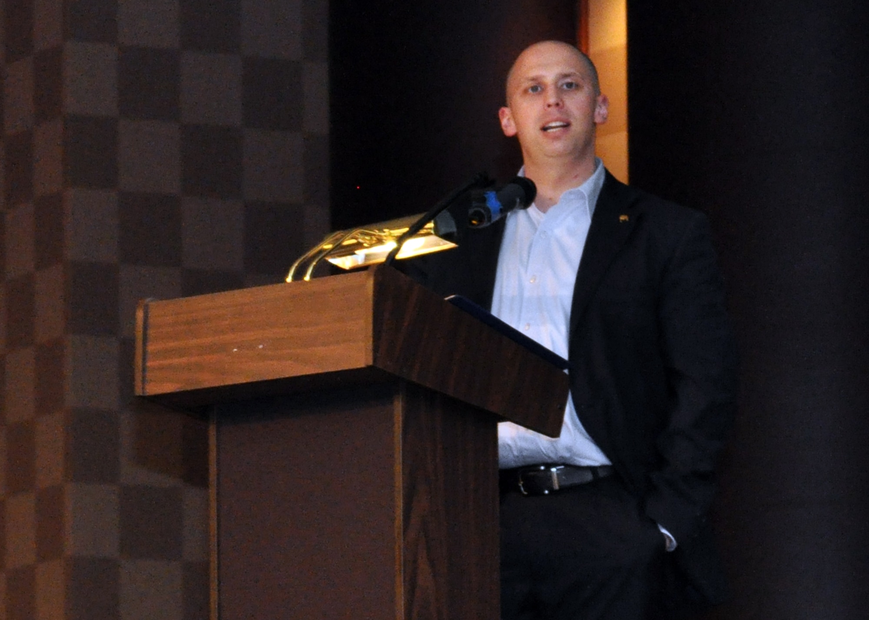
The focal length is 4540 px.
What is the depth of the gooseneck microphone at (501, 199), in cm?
696.3
